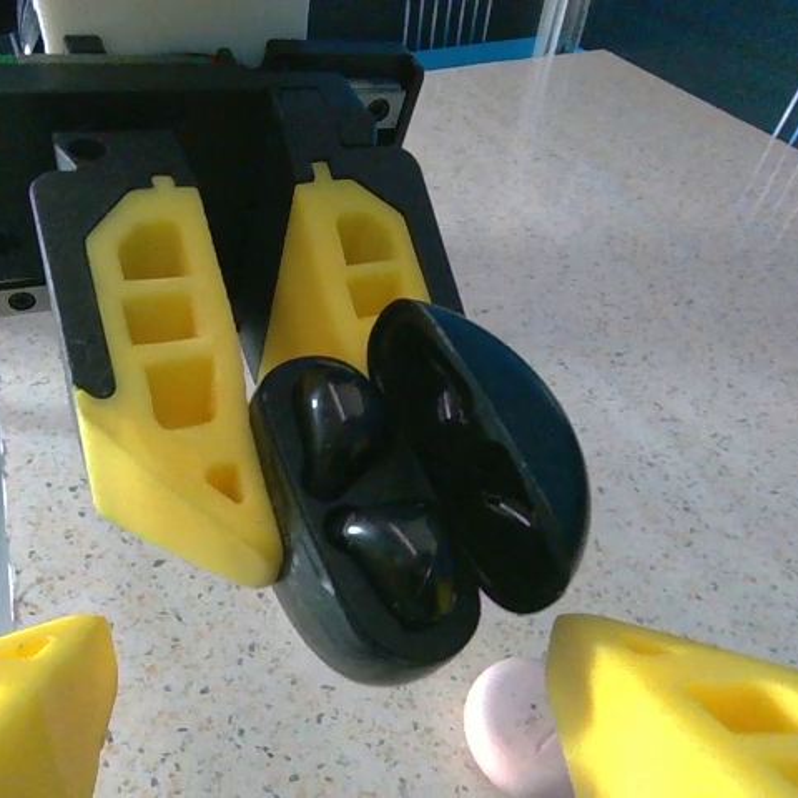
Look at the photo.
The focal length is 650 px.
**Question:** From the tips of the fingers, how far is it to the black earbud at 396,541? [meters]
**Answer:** 0.021 m

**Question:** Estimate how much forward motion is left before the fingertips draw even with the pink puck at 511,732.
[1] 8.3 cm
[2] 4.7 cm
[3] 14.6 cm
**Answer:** 1

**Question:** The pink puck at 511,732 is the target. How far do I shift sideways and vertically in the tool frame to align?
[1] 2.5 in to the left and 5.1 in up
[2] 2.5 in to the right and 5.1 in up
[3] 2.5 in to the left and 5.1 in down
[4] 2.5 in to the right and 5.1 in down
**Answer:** 4

